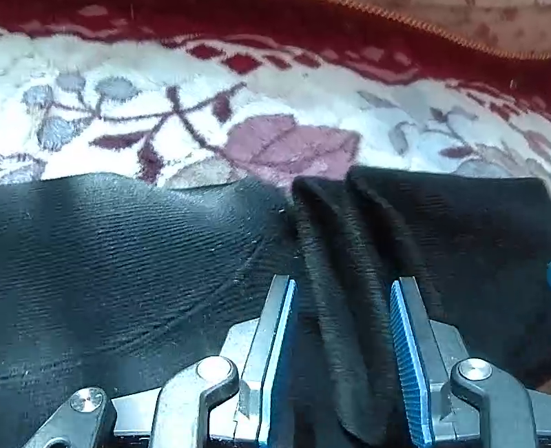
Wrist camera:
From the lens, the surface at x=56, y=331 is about 13.2 cm away.
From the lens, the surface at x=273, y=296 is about 11.3 cm away.
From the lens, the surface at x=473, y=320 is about 17.0 cm away.
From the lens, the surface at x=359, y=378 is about 14.4 cm away.
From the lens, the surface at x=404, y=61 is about 38.9 cm away.
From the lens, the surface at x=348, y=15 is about 40.3 cm away.
